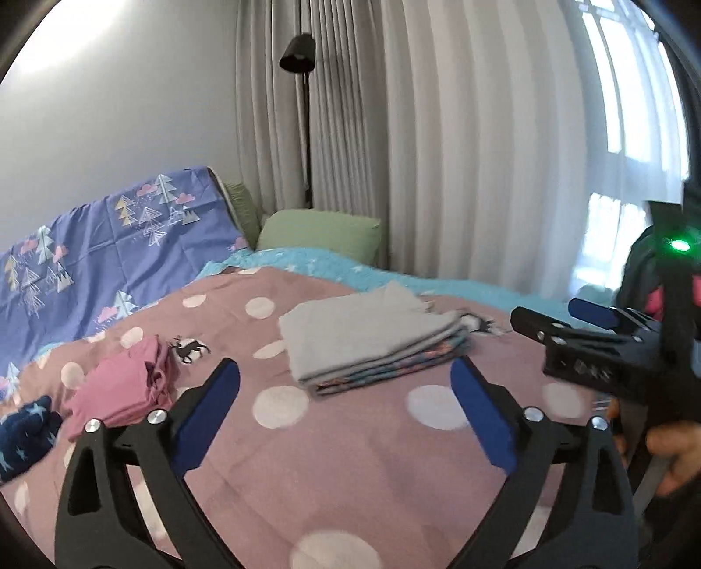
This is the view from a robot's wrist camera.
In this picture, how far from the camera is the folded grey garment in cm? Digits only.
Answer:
34.2
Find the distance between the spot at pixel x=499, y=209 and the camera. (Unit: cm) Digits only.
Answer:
71.9
